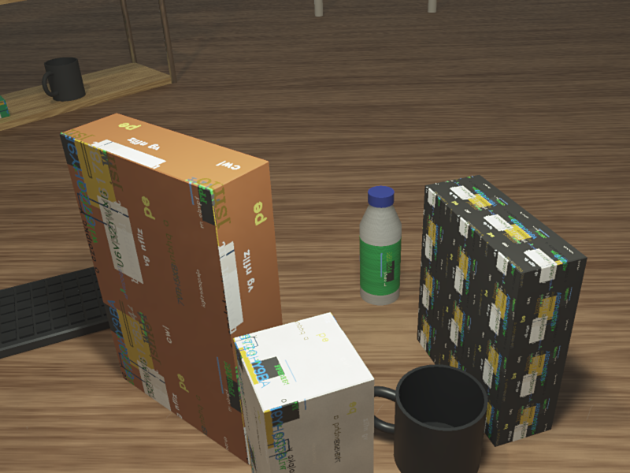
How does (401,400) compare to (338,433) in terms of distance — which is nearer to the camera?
(338,433)

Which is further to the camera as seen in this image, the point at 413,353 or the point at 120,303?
the point at 413,353

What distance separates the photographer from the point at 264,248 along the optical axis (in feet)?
1.680

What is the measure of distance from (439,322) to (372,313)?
0.130m

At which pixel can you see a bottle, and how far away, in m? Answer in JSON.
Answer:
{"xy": [380, 248], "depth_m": 0.747}

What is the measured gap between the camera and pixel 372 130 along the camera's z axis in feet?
4.191

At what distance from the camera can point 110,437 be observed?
2.058ft

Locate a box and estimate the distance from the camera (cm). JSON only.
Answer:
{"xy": [498, 301], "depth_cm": 53.8}

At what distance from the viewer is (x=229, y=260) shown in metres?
0.484

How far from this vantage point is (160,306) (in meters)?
0.568

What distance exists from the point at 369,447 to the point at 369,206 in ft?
1.187

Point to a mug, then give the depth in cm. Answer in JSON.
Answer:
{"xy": [436, 407], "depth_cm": 61.1}

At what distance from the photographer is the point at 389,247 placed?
0.748 m

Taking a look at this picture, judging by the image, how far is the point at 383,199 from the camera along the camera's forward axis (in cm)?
72.5

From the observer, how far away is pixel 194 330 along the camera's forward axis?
21.56 inches

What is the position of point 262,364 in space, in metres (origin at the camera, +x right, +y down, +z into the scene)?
(-0.033, 0.082, 0.411)

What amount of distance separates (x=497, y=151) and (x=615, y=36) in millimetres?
907

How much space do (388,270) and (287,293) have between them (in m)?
0.138

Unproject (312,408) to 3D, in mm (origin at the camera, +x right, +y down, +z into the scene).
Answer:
(-2, 104, 389)

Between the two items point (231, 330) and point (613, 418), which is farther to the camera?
point (613, 418)
